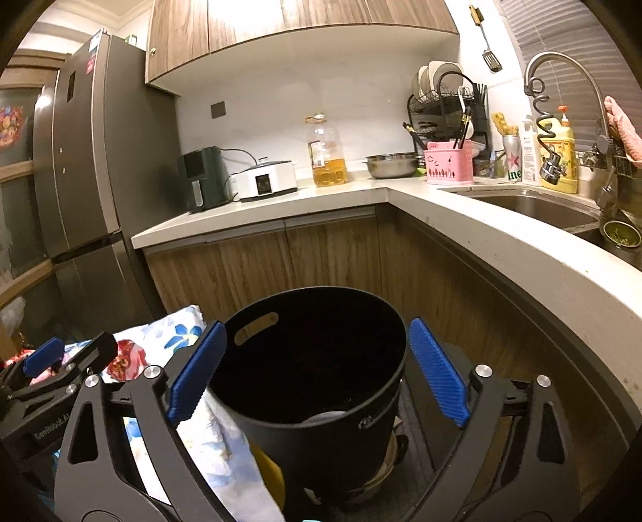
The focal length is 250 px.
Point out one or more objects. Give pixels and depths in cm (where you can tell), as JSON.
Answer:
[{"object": "fridge", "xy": [88, 161]}, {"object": "sink", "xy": [534, 205]}, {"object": "L-shaped counter", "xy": [482, 225], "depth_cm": 24.8}, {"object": "black bin", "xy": [317, 361], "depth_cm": 38.5}]

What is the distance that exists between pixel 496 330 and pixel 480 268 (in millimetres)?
96

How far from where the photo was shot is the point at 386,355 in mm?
299

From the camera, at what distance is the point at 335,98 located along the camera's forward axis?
3.641 feet

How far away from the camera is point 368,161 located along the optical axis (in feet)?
3.524

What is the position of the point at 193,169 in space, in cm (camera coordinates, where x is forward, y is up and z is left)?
(100.7, 40.9, 59.6)

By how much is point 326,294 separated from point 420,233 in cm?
34.2

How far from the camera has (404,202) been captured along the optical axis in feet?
1.811

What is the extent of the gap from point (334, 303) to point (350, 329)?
0.046 metres

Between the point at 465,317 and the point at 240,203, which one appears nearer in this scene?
the point at 465,317

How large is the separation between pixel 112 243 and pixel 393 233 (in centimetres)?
101.5

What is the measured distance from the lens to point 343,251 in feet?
2.652

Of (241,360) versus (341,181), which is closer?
(241,360)

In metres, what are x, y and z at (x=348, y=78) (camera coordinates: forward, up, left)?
(1.065, 0.955, -0.164)

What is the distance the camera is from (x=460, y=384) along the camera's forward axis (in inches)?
2.49

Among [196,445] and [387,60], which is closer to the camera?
[196,445]

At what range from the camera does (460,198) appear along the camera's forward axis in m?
0.412

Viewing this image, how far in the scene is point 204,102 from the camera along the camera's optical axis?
1097 mm
